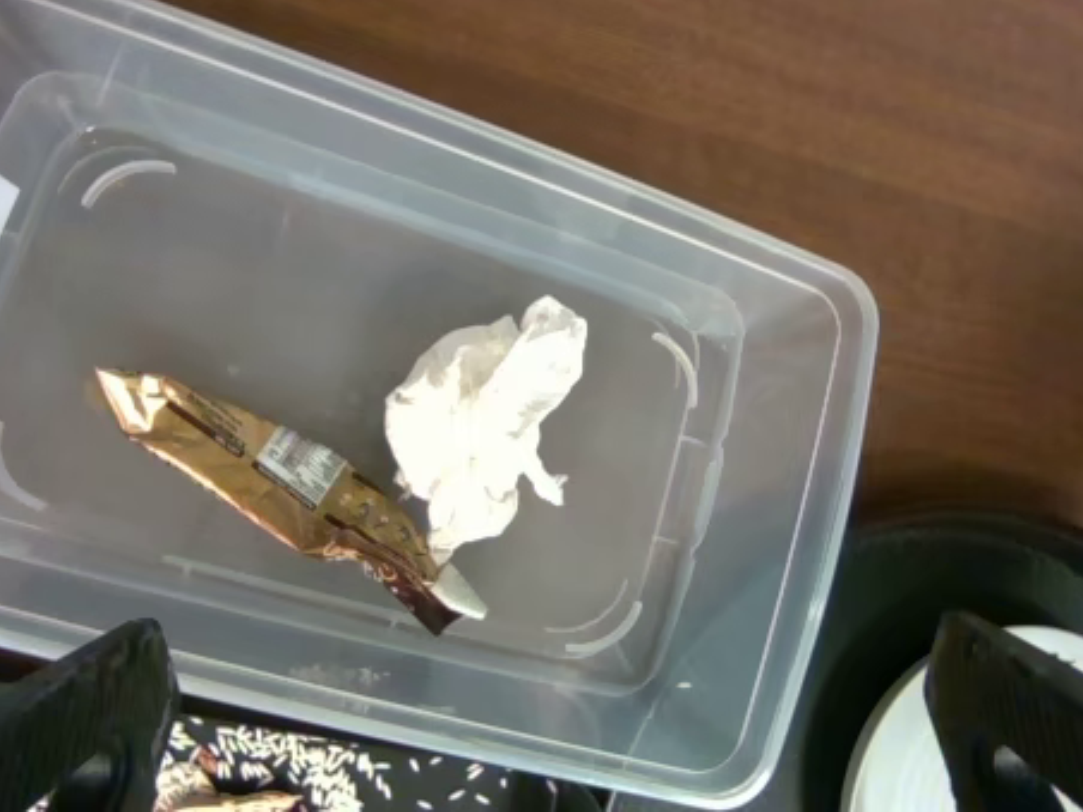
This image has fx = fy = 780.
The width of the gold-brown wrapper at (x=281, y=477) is 37 mm.
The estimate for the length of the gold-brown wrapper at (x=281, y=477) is 159 mm.
